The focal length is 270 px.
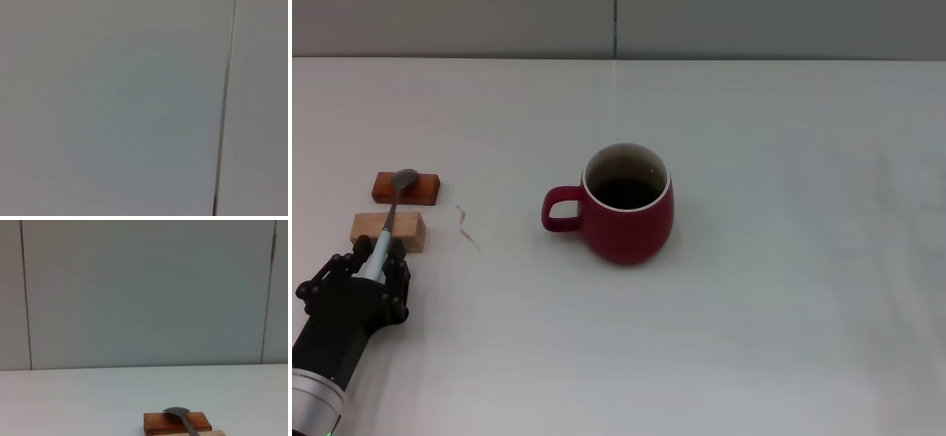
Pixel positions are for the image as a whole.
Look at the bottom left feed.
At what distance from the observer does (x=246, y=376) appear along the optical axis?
16.91 inches

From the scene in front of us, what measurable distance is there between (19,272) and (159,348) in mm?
250

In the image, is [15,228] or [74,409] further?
[15,228]

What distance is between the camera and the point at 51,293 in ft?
1.405

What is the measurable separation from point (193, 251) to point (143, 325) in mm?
143

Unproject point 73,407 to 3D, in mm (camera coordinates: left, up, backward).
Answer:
(79, -93, -325)

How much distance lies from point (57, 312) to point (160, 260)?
0.598ft

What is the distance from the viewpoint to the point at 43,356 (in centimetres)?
45.0

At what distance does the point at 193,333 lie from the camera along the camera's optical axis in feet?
1.541

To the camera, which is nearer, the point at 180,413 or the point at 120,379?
the point at 180,413

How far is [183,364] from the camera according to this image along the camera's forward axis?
48.0 cm

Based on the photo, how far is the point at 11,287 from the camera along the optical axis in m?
0.417

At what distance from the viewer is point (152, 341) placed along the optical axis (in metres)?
0.466

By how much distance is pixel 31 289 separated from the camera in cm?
42.3

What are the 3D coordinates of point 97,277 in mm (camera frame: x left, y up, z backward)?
(68, 81, -431)

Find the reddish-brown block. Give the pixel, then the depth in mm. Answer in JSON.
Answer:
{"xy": [157, 423], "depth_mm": 254}

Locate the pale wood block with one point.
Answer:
[218, 432]

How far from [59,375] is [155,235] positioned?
26.4cm

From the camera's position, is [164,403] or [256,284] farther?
[256,284]
